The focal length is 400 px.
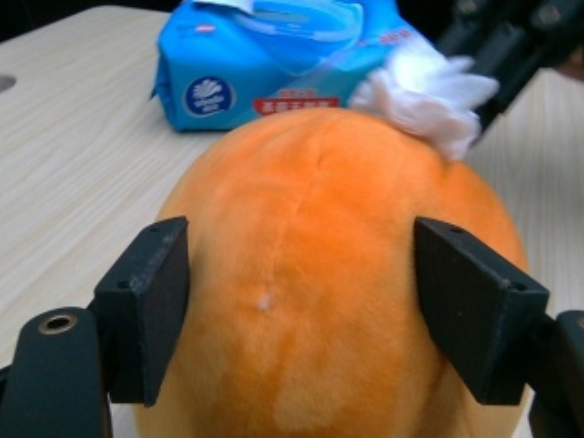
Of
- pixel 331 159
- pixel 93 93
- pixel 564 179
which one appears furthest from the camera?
pixel 93 93

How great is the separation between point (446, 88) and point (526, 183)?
0.177 meters

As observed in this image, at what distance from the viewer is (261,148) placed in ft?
0.351

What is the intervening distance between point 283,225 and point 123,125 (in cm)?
25.3

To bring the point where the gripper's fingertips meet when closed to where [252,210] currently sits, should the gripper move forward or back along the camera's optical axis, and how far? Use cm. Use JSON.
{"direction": "back", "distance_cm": 2.0}

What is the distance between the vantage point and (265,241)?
0.337 ft

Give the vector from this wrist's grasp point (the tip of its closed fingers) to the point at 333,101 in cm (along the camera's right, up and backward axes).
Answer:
(2.7, 9.0, -16.8)

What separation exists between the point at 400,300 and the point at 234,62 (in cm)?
22.3

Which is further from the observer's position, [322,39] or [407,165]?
[322,39]

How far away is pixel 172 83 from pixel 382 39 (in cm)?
15.2

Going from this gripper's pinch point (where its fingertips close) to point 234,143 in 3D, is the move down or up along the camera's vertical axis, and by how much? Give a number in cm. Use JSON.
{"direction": "up", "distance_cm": 3.1}

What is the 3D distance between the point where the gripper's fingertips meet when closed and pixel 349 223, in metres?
0.021

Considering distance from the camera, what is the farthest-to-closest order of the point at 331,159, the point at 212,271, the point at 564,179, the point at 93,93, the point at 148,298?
the point at 93,93, the point at 564,179, the point at 331,159, the point at 212,271, the point at 148,298

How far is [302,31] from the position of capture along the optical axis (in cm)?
28.1

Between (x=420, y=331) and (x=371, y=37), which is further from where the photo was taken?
(x=371, y=37)

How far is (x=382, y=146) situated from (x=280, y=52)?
0.181m

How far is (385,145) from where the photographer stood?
0.380 feet

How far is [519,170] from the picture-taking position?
10.99 inches

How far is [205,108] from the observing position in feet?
0.916

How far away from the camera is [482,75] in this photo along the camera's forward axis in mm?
132

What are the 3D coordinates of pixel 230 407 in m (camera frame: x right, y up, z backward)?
(-0.012, -0.038, -0.079)

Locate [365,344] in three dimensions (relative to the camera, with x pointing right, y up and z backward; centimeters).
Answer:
(1.8, -3.1, -9.8)

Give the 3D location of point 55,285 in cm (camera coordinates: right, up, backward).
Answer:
(-12.1, -3.4, -19.3)

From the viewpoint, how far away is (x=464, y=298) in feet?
0.256

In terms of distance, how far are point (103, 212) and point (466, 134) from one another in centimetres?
20.1

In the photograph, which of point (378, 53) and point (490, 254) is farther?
point (378, 53)

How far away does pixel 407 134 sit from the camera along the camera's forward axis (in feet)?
0.422
